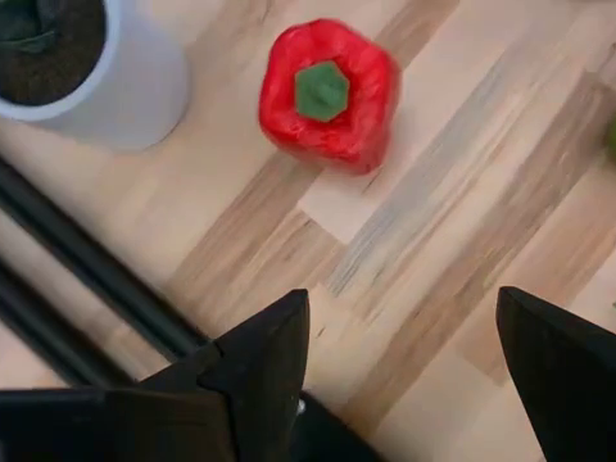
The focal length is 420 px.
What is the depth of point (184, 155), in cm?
27.9
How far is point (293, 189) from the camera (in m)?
0.272
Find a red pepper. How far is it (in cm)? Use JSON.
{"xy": [330, 90], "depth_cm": 19.5}
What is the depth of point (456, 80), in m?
0.267
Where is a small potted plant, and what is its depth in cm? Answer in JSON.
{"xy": [68, 64], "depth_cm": 21.7}
